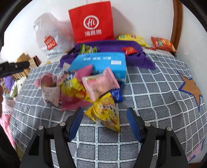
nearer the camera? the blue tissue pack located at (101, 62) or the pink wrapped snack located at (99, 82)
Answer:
The pink wrapped snack
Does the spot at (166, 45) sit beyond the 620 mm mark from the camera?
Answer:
Nope
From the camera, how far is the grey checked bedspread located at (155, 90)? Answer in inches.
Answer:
7.4 in
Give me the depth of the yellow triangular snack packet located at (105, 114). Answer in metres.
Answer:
0.109 m
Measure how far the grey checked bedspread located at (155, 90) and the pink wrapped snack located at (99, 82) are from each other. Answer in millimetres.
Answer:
153 mm
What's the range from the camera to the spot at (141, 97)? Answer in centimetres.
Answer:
18.4 cm
